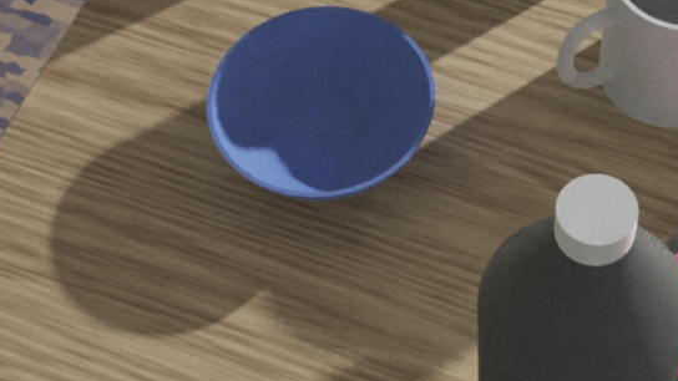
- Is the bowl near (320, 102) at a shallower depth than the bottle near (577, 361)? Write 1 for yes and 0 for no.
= 0
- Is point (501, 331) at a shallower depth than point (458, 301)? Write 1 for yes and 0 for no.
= 1
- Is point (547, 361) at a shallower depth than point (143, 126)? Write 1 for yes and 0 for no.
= 1
